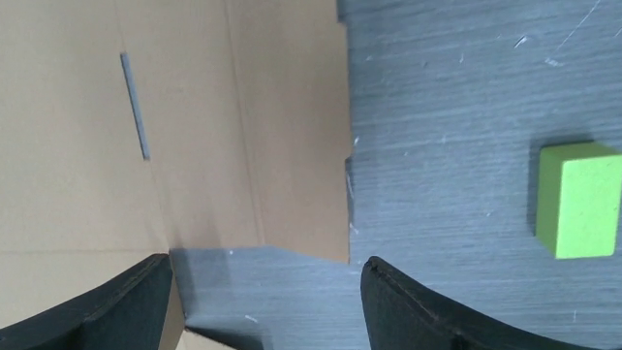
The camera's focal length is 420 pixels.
What is the length of the small green block at column 582, row 166 at its widest or tallest, whichever is longer? (in inches) Reply in plain English. Answer: The overall length of the small green block at column 582, row 166 works out to 2.1 inches.
